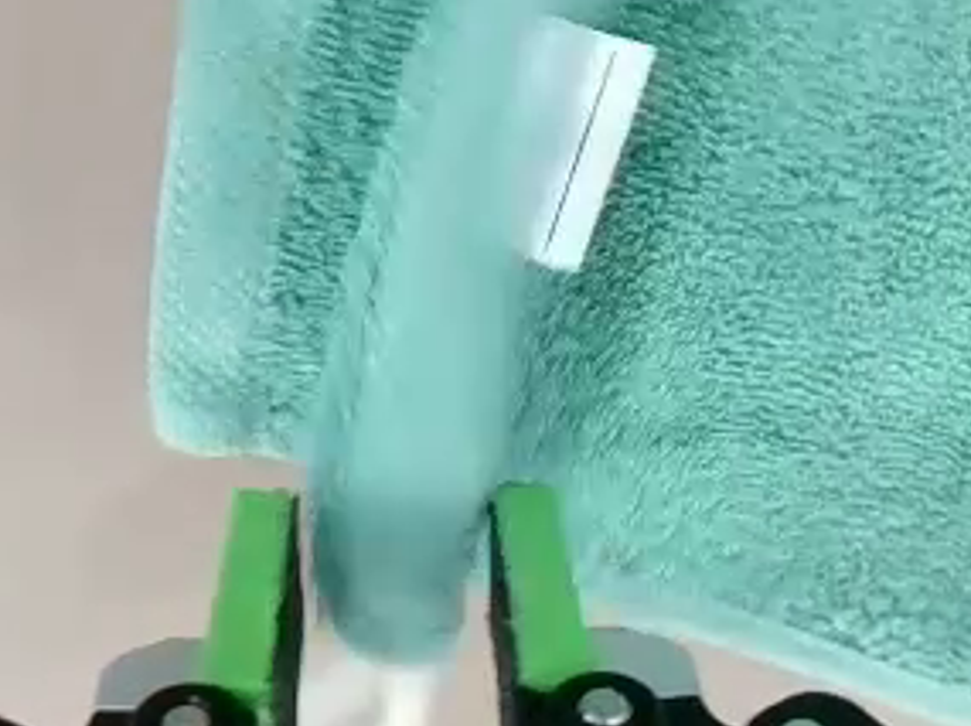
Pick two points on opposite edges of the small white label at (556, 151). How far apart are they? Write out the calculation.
True size ≈ 3.0 cm
Opposite edges: (522, 254), (596, 31)
Size in the image = √((596 - 522)² + (254 - 31)²) = 235 px
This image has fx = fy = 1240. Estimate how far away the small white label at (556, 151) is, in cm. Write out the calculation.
Depth = focal length × true size / size in the image = 1240 × 3.0 / 235 = 15.8 cm
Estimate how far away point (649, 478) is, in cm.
17.0
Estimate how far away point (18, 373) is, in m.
0.192
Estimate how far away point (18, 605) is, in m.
0.215
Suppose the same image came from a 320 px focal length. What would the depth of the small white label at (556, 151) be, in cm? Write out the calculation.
Depth = focal length × true size / size in the image = 320 × 3.0 / 235 = 4.1 cm
